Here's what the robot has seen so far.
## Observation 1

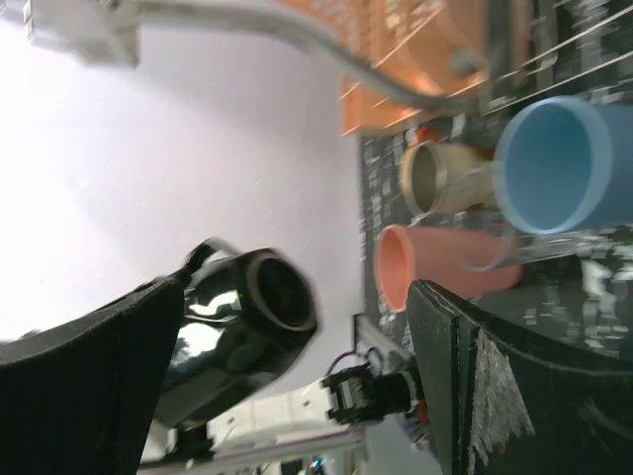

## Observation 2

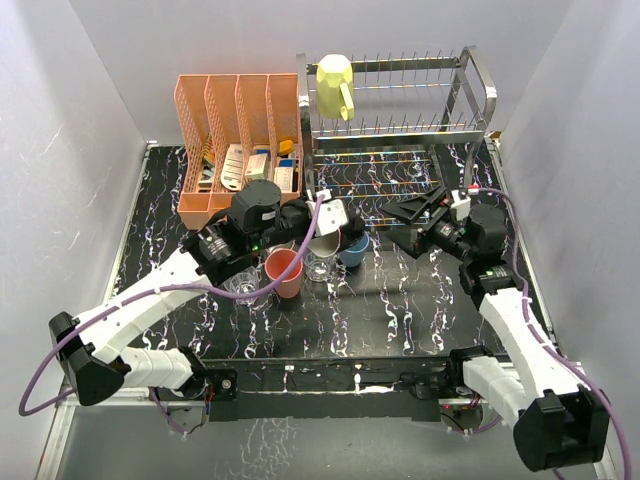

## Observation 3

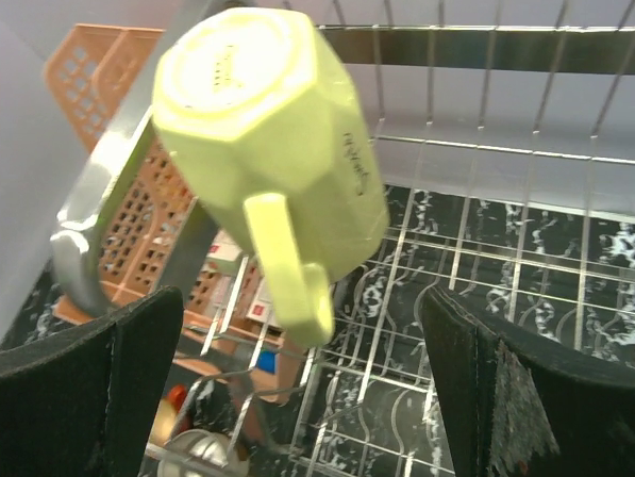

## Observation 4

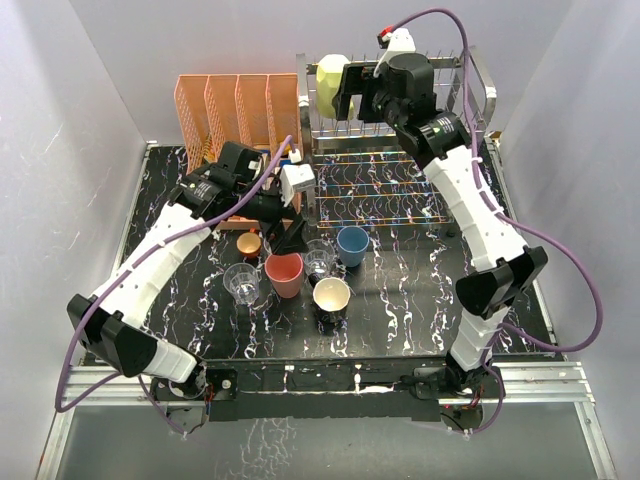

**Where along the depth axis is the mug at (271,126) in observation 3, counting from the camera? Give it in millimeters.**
129 mm

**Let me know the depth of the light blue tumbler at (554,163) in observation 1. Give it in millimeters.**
260 mm

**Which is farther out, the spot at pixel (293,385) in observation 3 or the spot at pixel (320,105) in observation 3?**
the spot at pixel (293,385) in observation 3

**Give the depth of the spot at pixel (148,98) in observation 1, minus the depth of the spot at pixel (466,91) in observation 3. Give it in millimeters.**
328 mm

